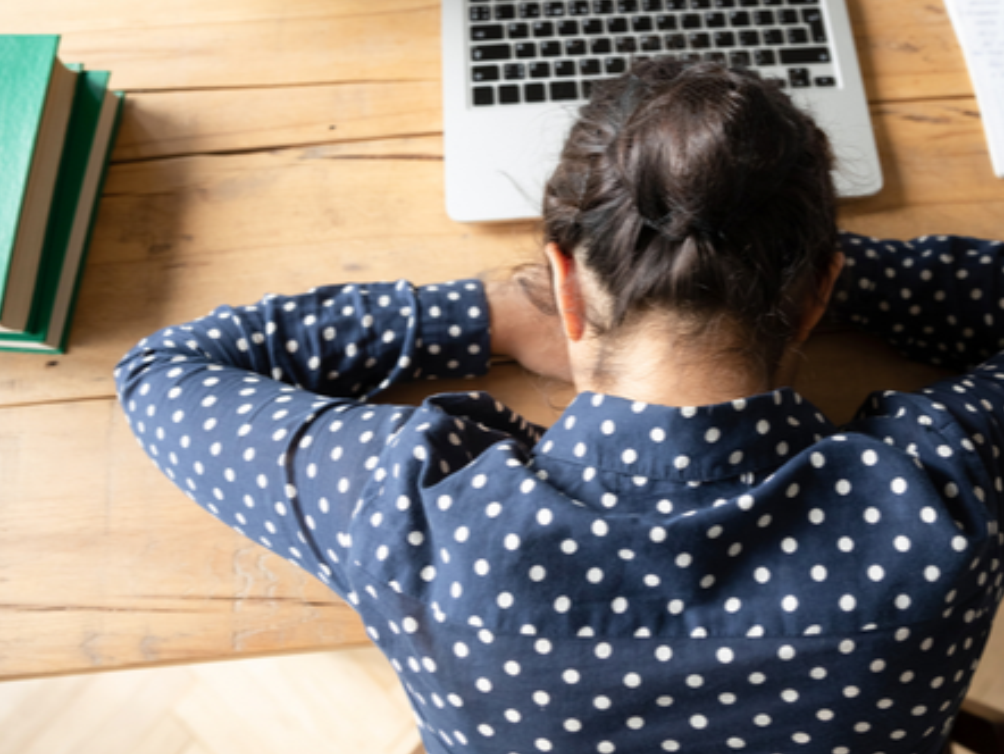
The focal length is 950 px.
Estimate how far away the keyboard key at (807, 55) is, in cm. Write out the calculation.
Endpoints: (779, 56), (830, 54)
Actual span ≈ 5.0 cm
Apparent span = √((830 − 779)² + (56 − 54)²) = 51 px
Depth = focal length × actual span / apparent span = 950 × 5.0 / 51 = 93.1 cm
